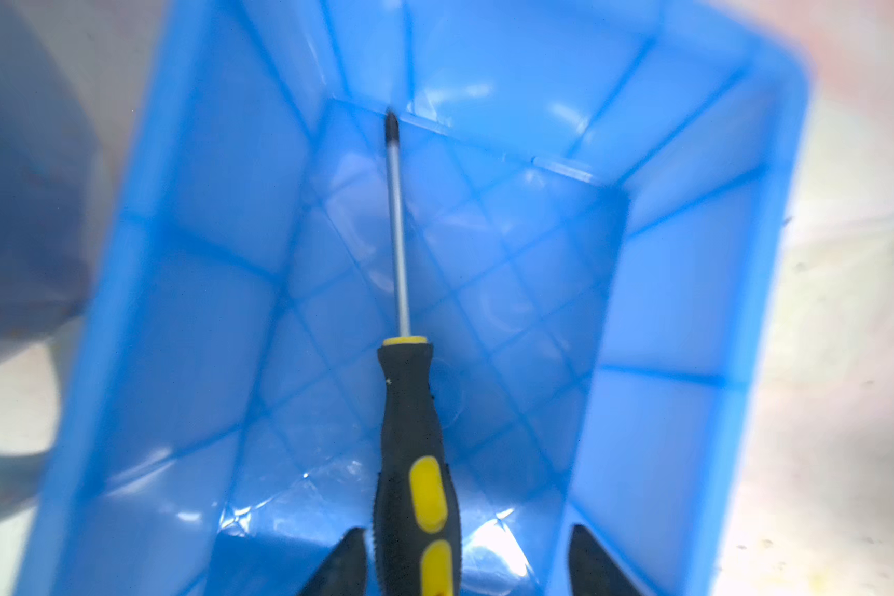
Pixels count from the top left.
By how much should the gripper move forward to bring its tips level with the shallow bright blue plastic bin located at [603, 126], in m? 0.057 metres
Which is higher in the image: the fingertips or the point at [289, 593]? the fingertips
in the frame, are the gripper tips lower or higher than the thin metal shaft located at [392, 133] lower
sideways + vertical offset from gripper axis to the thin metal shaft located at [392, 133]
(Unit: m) left: 0.027 metres, up: 0.089 metres
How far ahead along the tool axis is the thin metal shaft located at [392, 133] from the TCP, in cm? 7.2 centimetres
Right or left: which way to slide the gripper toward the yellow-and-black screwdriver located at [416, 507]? left
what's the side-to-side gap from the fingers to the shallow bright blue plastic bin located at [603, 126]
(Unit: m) right: 0.041 metres
